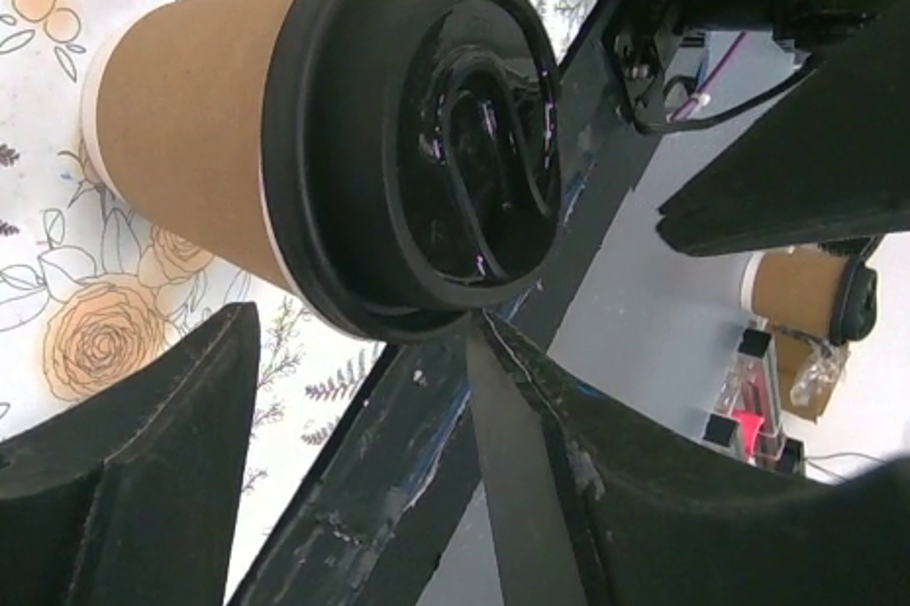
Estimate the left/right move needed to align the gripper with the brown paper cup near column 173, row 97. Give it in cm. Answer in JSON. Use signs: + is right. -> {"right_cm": -4.1}
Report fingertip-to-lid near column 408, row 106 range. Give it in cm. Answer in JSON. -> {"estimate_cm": 4.3}
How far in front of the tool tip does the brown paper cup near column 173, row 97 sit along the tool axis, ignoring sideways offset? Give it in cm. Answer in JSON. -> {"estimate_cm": 4.7}
